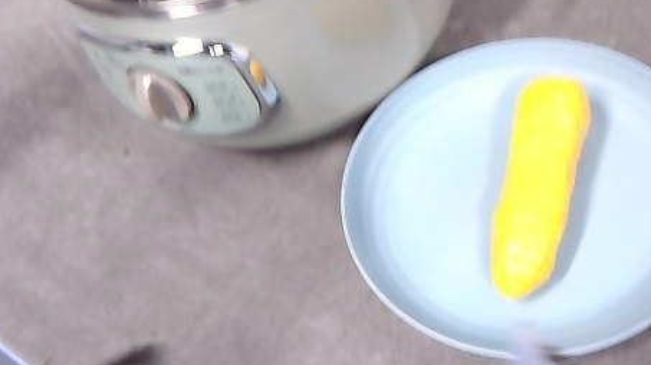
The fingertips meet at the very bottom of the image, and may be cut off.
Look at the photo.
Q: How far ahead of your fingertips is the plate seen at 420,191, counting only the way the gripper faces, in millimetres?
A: 256 millimetres.
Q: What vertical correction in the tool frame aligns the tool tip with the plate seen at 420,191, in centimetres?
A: Move the gripper 4.5 centimetres down.
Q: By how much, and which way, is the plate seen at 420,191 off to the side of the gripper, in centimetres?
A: My estimate is 4.6 centimetres to the right.
